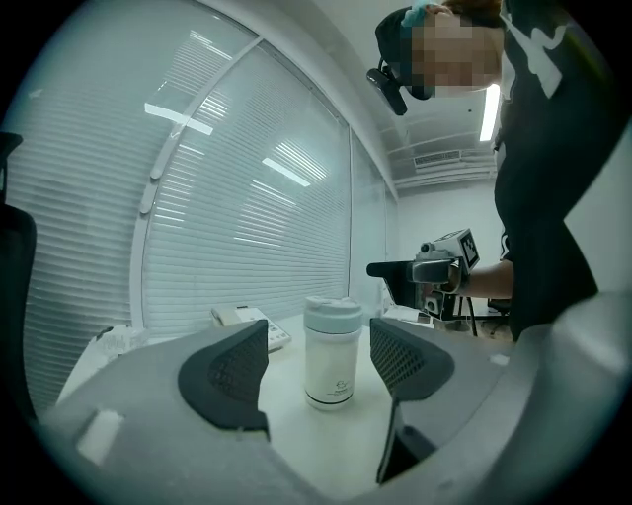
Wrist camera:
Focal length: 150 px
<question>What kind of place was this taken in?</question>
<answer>An indoor office-like room with glass partitions and blinds.</answer>
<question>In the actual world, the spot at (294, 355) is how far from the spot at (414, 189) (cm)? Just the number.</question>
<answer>372.1</answer>
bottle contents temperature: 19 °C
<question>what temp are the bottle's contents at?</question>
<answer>19 °C</answer>
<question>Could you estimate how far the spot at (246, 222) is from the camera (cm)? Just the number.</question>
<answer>51.4</answer>
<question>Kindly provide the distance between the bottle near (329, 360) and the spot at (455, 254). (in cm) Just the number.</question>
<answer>25.0</answer>
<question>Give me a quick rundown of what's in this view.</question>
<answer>A white bottle with a pale blue-grey top stands on a white table between two dark gripper jaws, with a calculator-like device behind it. On the right, a person in black wearing head-mounted gear holds another gripper device. Glass panels with blinds run along the left, and ceiling lights are on.</answer>
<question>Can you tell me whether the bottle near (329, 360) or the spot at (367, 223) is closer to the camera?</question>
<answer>bottle near (329, 360)</answer>
